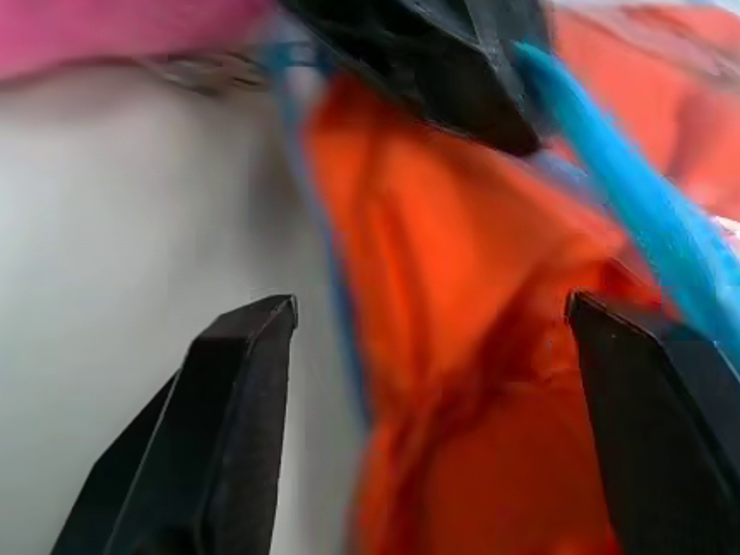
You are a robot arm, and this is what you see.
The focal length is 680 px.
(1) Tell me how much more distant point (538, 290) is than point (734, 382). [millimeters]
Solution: It's 40 mm deeper.
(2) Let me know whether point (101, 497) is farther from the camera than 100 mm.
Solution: no
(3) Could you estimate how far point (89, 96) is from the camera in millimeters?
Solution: Close to 164 mm.
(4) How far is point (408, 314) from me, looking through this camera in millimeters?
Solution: The depth is 109 mm.
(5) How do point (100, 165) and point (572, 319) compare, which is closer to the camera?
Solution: It's point (572, 319).
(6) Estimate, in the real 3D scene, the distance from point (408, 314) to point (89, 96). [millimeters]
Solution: About 106 mm.
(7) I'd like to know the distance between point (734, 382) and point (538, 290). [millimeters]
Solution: My estimate is 43 mm.
